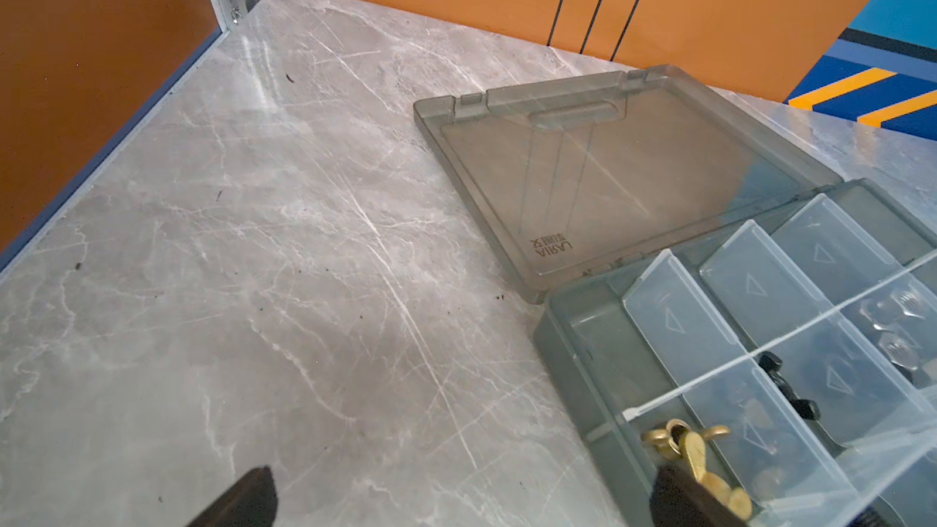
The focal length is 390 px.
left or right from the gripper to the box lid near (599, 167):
Right.
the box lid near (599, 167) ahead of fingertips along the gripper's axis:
27.7 cm.
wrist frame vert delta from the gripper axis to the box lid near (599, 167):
0.5 cm up.
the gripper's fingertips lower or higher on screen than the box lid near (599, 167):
Lower.
